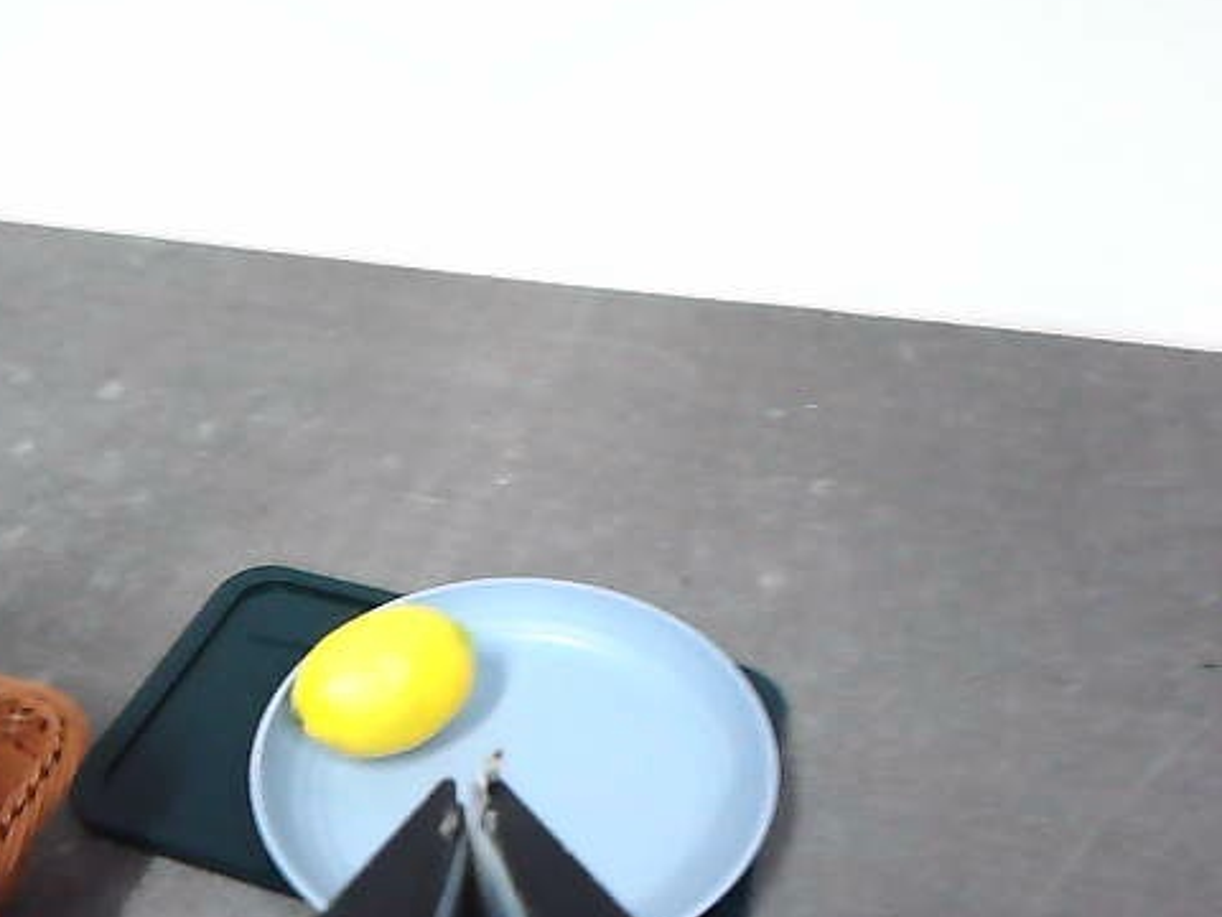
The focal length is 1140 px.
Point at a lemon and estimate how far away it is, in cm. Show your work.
Pixel: (380, 686)
Edges: (306, 730), (465, 634)
Apparent span = √((465 − 306)² + (730 − 634)²) = 186 px
True span ≈ 7.3 cm
Distance = focal length × true span / apparent span = 1140 × 7.3 / 186 = 44.7 cm
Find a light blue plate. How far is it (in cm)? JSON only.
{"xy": [630, 729], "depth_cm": 47.2}
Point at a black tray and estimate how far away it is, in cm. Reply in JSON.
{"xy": [159, 788], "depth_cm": 46.5}
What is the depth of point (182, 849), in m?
0.440
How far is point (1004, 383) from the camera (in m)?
0.678
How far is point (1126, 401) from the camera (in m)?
0.660
